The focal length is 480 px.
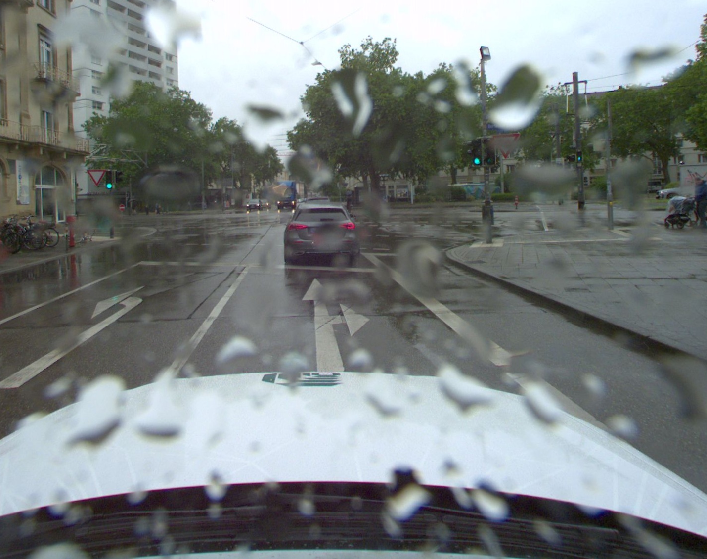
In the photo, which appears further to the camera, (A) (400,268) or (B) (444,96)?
(B) (444,96)

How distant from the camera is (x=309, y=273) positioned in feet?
34.8

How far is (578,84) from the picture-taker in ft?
87.3

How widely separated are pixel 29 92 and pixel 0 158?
4.71 m

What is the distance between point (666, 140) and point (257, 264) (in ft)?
273

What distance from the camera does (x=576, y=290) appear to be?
24.2ft

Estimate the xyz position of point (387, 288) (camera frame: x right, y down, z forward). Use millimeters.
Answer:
(513, 110, 8278)

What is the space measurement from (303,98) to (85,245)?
5642cm

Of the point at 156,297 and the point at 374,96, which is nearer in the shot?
the point at 156,297

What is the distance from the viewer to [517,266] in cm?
955

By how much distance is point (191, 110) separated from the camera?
72775mm

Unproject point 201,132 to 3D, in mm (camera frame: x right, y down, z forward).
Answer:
(-24040, -22449, 70462)

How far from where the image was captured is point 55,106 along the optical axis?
82.4 feet

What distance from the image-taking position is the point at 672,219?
17830mm

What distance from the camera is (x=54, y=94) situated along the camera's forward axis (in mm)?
24940

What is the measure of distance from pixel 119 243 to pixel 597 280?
54.2 feet

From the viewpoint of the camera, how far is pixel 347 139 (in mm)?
52946

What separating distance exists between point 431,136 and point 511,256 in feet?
147

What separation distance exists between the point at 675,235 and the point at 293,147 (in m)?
48.8

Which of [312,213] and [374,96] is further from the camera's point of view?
[374,96]

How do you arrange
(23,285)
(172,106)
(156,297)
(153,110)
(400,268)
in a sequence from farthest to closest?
(172,106) > (153,110) > (23,285) > (400,268) > (156,297)

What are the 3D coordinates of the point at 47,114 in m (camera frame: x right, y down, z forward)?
(-18.15, -9.39, 25.11)

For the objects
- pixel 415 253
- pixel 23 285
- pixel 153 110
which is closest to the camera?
pixel 415 253
